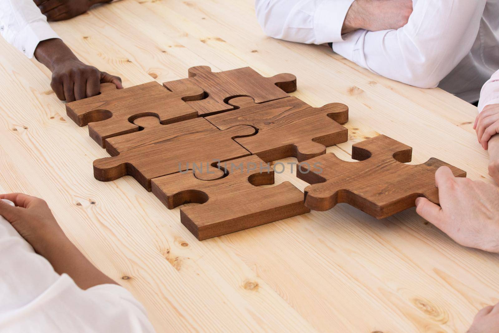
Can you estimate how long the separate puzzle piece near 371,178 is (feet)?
0.7 feet
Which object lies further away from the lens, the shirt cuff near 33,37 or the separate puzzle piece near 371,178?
The shirt cuff
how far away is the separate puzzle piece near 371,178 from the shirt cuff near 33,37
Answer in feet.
2.4 feet
